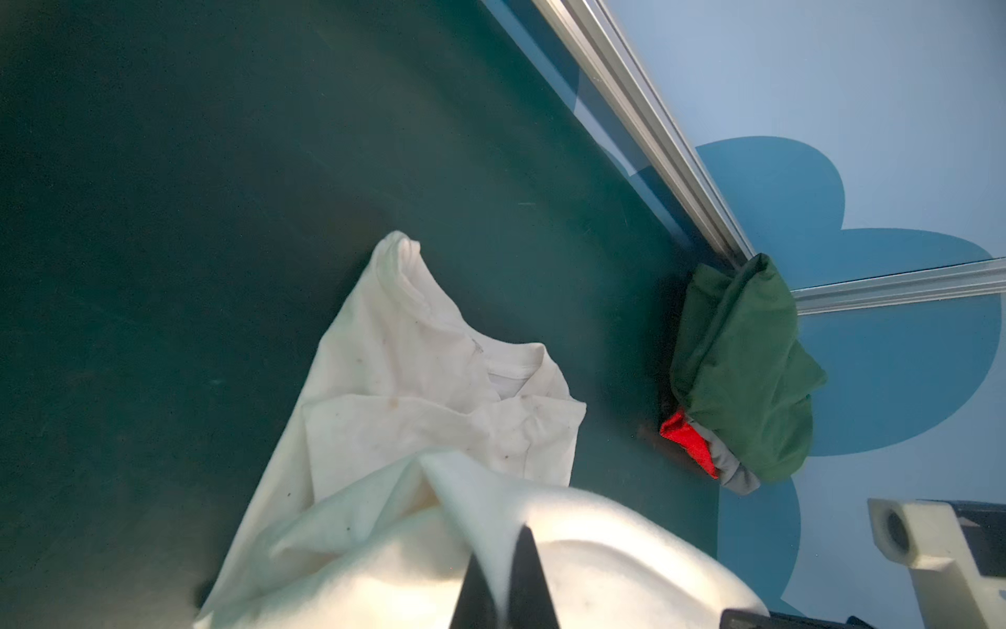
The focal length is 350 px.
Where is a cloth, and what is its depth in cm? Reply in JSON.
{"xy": [745, 376], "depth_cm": 42.2}
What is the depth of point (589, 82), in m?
0.35
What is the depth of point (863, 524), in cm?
51.9
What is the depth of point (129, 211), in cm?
16.1
